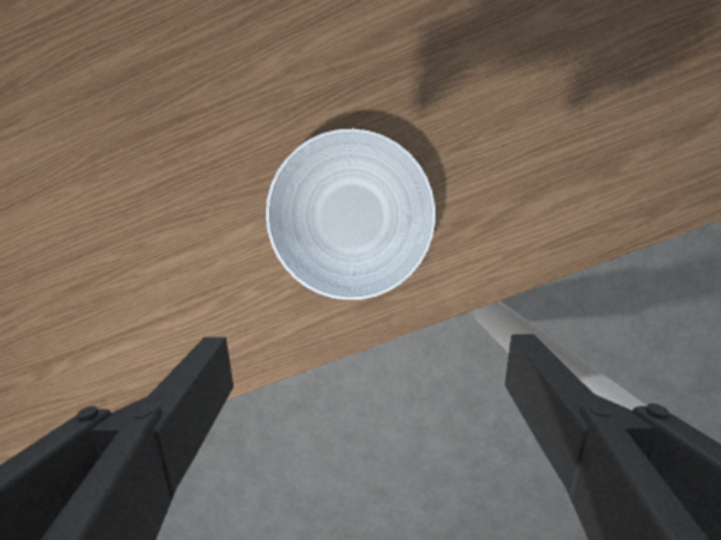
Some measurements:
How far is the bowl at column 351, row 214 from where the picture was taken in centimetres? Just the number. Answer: 46.5
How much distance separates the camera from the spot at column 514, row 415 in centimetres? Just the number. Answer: 117.0
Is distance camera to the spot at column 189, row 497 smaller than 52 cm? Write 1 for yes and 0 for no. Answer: 0
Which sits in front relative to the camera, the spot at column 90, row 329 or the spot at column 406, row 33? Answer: spot at column 406, row 33
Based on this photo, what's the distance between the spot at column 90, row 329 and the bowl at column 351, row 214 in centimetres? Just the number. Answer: 39.4
